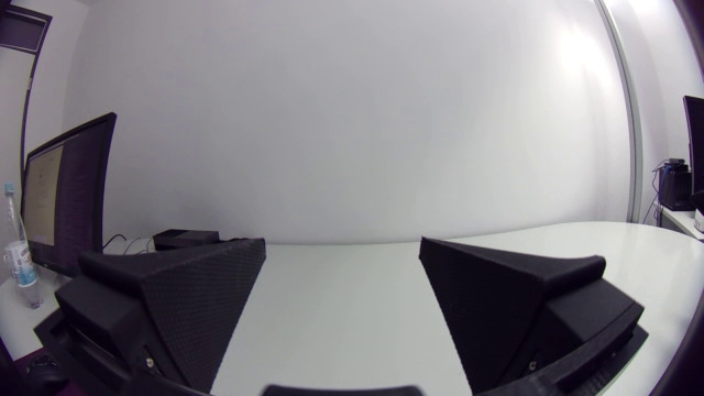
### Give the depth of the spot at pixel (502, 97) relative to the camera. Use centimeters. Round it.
roughly 68 cm

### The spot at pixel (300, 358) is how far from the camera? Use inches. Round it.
roughly 11 in

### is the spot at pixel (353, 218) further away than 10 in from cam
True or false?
true

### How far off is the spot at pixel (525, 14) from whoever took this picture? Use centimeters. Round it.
roughly 63 cm

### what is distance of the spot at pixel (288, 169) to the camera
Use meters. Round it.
roughly 0.78 m

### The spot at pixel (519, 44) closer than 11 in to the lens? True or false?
false

